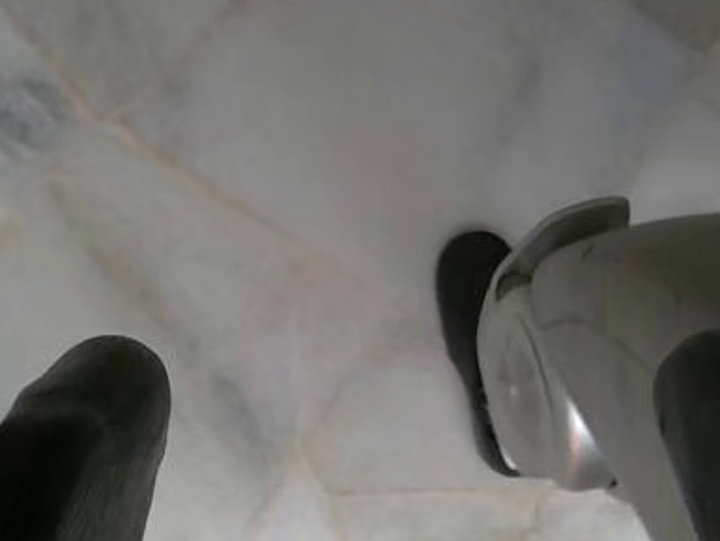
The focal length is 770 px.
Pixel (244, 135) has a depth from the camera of 0.577 m.
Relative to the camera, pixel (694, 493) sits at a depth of 0.091 m.
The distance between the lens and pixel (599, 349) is 0.189 m.
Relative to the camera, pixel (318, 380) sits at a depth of 0.588 m.
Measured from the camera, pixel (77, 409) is 0.078 m away.
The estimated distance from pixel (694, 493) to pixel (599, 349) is 0.100 m.
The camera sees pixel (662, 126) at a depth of 0.565 m.
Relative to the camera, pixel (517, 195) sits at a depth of 0.573 m.
